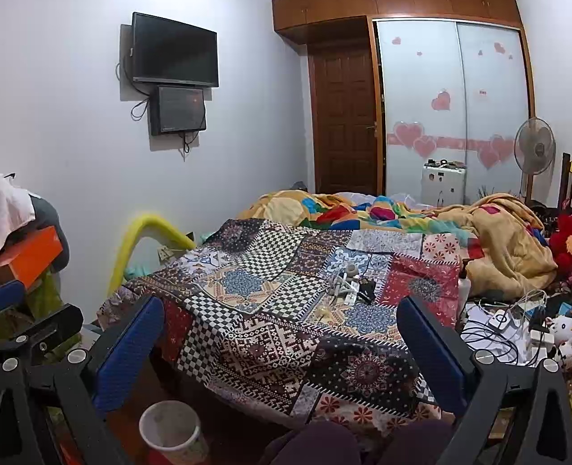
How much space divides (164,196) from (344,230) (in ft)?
3.675

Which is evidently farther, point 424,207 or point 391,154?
point 391,154

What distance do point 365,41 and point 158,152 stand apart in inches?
101.52

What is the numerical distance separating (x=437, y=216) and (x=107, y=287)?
1.614m

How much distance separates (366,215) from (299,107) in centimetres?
221.3

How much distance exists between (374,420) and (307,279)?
46.0 cm

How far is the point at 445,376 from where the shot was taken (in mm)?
80

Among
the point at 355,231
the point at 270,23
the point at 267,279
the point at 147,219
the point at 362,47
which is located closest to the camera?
the point at 267,279

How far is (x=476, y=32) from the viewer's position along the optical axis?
5.047 feet

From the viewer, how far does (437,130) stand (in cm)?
206.9

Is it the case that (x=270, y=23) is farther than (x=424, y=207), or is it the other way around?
(x=270, y=23)

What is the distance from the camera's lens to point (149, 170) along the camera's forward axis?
1431 millimetres

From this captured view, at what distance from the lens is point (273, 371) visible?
0.555 meters

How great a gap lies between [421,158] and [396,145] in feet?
0.854

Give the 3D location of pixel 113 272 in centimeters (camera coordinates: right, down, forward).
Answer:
(-92.4, 22.7, 127.6)

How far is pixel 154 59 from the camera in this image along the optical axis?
1190 mm

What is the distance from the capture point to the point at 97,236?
117.7cm

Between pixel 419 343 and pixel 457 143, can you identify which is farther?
pixel 457 143

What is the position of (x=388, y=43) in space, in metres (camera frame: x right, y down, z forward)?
(0.952, -1.697, 1.962)

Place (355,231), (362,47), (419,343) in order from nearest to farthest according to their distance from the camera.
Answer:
(419,343), (355,231), (362,47)

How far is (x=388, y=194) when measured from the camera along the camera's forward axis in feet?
8.090

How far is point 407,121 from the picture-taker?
216.9cm

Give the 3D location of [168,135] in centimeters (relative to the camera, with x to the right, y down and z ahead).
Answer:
(-71.8, -58.6, 150.8)
